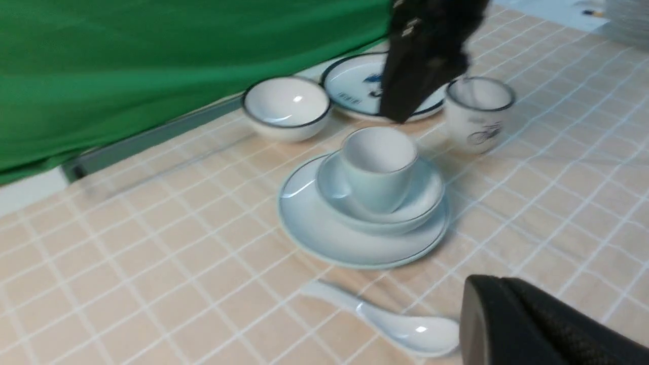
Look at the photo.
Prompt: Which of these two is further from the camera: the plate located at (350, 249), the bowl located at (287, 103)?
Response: bowl

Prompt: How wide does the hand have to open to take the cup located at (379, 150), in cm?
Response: 6.8

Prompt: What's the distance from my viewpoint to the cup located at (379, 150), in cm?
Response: 45.7

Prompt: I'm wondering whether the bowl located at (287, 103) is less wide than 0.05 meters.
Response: nope

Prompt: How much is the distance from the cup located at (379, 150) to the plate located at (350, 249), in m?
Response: 0.103

